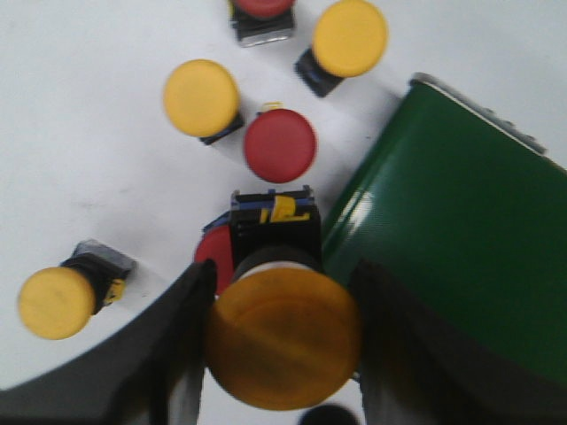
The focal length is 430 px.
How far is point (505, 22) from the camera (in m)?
0.30
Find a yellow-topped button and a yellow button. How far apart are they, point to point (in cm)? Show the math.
Yellow-topped button: pixel (56, 303), depth ≈ 22.4 cm
Yellow button: pixel (201, 99), depth ≈ 21.8 cm
Difference in the image plane ≈ 12.8 cm
Depth difference = 22.4 − 21.8 = 0.6 cm
Distance = √(difference in the image plane² + depth difference²) = √(12.8² + 0.6²) = 12.8 cm
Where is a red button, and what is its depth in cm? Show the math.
Pixel: (280, 141)
Edge pixels: (280, 109), (280, 182)
Size in the image = 182 − 109 = 73 px
Physical size ≈ 3.7 cm
Distance = focal length × physical size ÷ size in the image = 430 × 3.7 ÷ 73 = 21.8 cm
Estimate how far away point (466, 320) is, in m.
0.24
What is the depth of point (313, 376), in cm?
10.2
